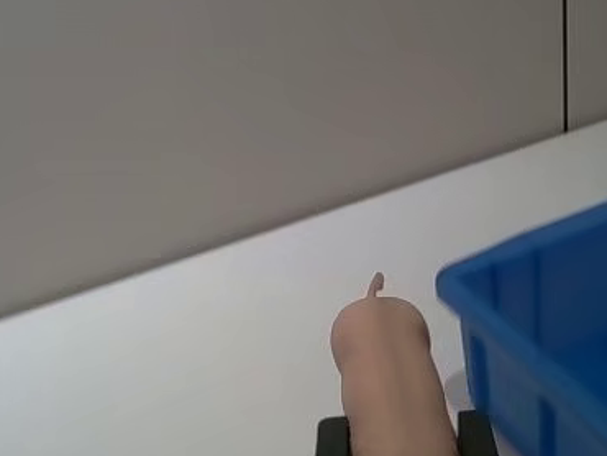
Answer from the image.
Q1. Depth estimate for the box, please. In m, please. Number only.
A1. 0.282

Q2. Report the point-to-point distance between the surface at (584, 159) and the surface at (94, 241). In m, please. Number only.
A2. 0.382

